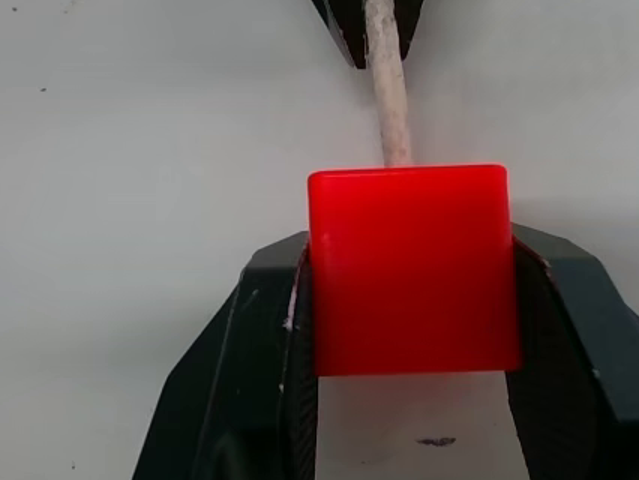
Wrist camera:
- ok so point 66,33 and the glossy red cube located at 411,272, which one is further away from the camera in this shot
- Point 66,33
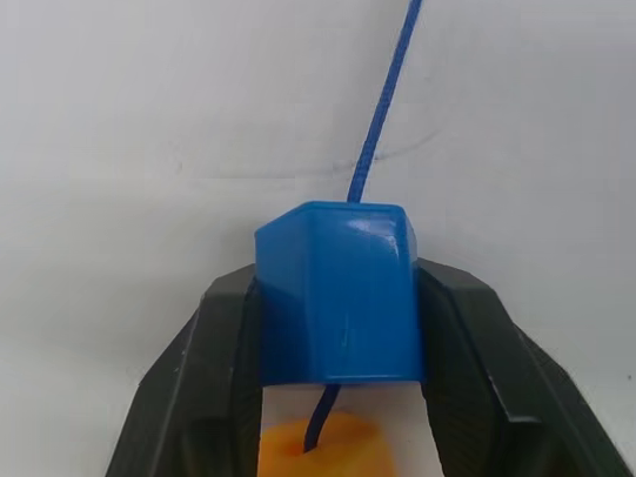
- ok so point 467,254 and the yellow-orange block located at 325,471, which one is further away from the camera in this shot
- Point 467,254
